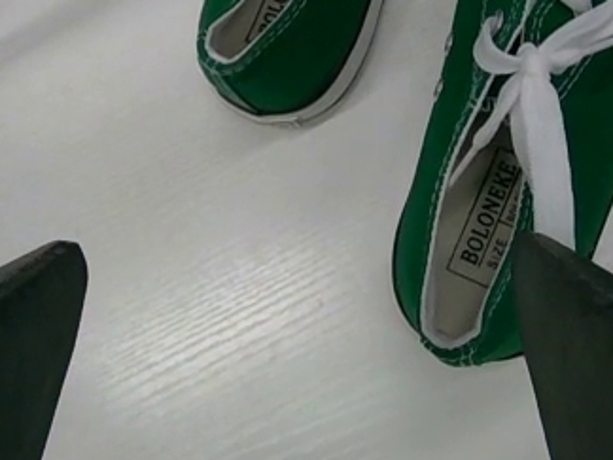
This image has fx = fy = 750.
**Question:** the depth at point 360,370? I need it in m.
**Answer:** 0.297 meters

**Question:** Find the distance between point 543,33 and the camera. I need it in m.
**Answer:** 0.220 meters

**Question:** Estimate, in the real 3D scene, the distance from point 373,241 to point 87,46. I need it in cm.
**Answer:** 15.9 centimeters

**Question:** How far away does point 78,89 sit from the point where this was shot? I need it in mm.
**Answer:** 336 millimeters

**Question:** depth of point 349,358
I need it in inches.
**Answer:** 11.8 inches

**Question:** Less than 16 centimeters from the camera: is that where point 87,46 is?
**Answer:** nope

